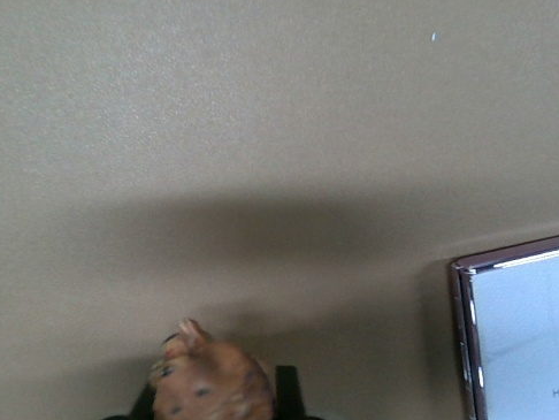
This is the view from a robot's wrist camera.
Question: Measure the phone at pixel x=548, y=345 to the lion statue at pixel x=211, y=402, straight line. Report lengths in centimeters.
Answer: roughly 13.4 centimeters

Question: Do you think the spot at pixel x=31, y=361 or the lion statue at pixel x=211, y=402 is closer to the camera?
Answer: The nearer one is the lion statue at pixel x=211, y=402.

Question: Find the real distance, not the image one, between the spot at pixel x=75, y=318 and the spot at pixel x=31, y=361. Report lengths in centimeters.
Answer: Just about 2.6 centimeters.

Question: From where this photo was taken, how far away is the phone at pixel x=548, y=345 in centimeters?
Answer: It's 17.4 centimeters away.

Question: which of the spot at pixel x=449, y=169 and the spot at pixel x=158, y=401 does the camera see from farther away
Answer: The more distant is the spot at pixel x=449, y=169.

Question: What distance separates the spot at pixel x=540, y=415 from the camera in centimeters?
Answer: The spot at pixel x=540, y=415 sits about 17.6 centimeters away.

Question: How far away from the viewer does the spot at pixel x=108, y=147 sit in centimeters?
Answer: I'd say 16.1 centimeters.

